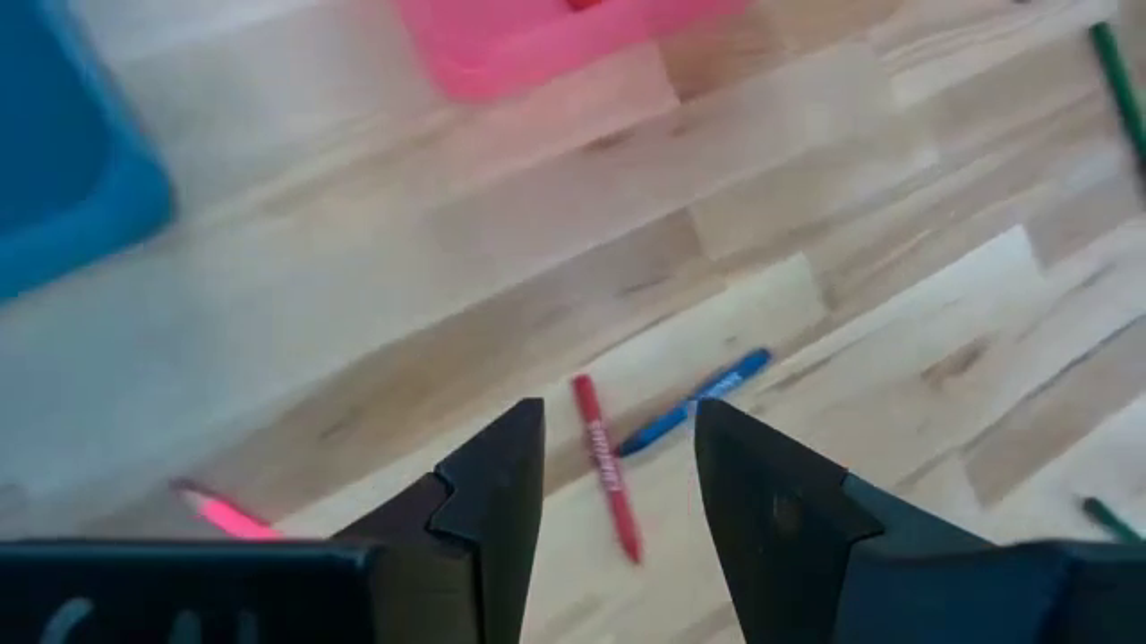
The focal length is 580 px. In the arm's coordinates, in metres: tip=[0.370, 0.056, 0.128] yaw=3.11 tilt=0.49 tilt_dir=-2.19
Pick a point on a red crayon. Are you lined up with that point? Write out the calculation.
Red crayon: pixel (606, 462)
Going straight down, the gripper lands at: (506, 389)
Gap right in the image ≈ 0.043 m
Gap up in the image ≈ -0.033 m
Image right, in the arm's axes = (cos(yaw), sin(yaw)) = (cos(3.11), sin(3.11)) = (-1.000, 0.032)
Image up, in the arm's axes = (-sin(yaw), cos(yaw)) = (-0.032, -1.000)
Move = gap right × image right + gap up × image up = 0.043 × (-1.000, 0.032) + (-0.033) × (-0.032, -1.000) = (-0.042, 0.034) m
New position = tip + move = (0.370, 0.056) + (-0.042, 0.034) = (0.328, 0.090) m
Distance to move = √((-0.042)² + 0.034²) = 0.054 m
Lined up (within 0.02 m)? 0.054 ≥ 0.02, so no
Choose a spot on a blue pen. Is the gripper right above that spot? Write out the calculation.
Blue pen: pixel (745, 369)
Going straight down, the gripper lands at: (506, 389)
Gap right in the image ≈ 0.113 m
Gap up in the image ≈ 0.008 m
Image right, in the arm's axes = (cos(yaw), sin(yaw)) = (cos(3.11), sin(3.11)) = (-1.000, 0.032)
Image up, in the arm's axes = (-sin(yaw), cos(yaw)) = (-0.032, -1.000)
Move = gap right × image right + gap up × image up = 0.113 × (-1.000, 0.032) + 0.008 × (-0.032, -1.000) = (-0.113, -0.004) m
New position = tip + move = (0.370, 0.056) + (-0.113, -0.004) = (0.257, 0.052) m
Distance to move = √((-0.113)² + (-0.004)²) = 0.113 m
Lined up (within 0.02 m)? 0.113 ≥ 0.02, so no
